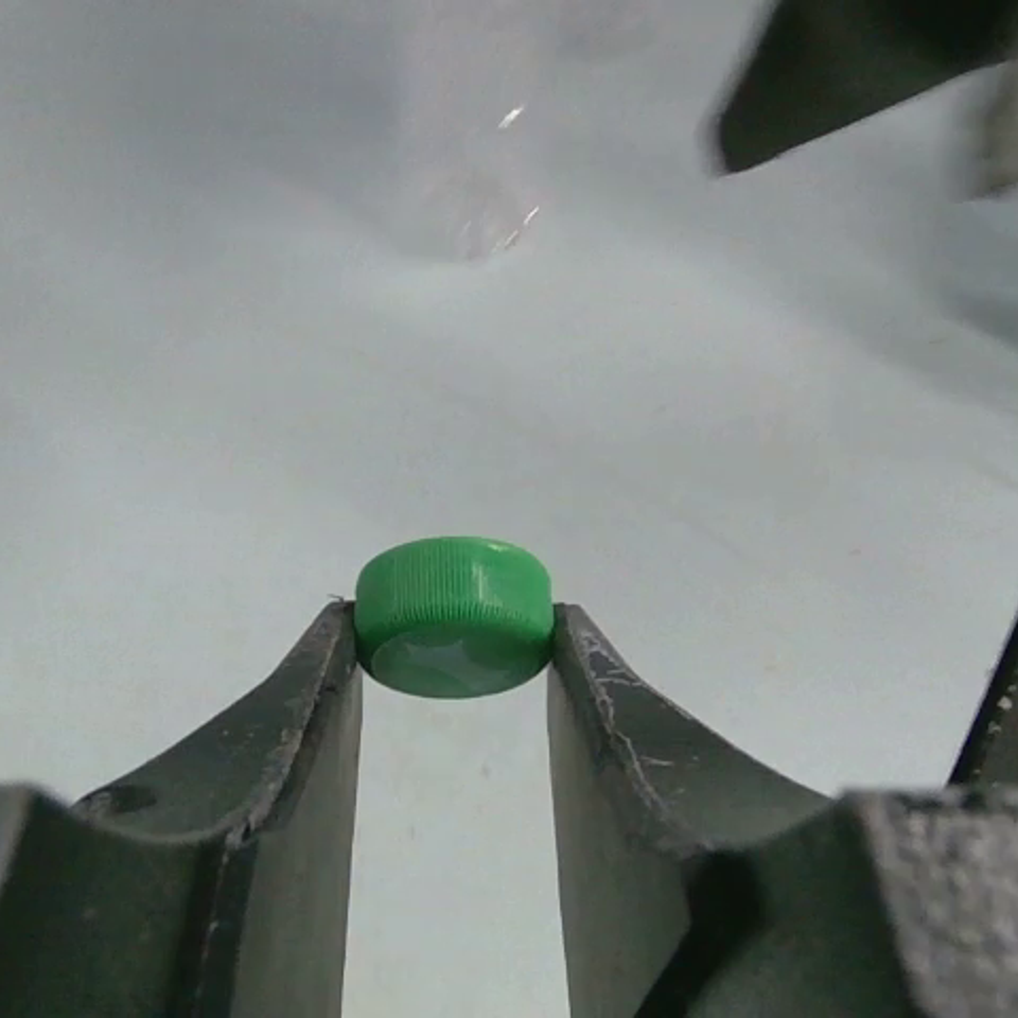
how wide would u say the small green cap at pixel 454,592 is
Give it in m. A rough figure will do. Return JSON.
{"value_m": 0.03}
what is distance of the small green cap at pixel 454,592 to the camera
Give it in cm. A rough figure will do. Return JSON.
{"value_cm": 12}
